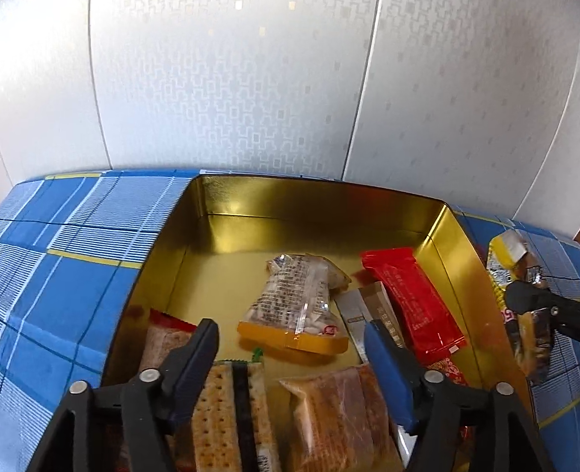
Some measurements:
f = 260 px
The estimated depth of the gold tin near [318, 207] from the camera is 272mm.
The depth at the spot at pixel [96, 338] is 160mm.
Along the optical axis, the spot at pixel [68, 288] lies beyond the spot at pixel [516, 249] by 74mm.
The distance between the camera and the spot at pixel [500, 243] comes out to 123mm.
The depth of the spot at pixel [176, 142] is 349mm.
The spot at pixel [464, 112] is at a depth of 291mm.
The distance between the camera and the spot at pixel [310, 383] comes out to 138mm.
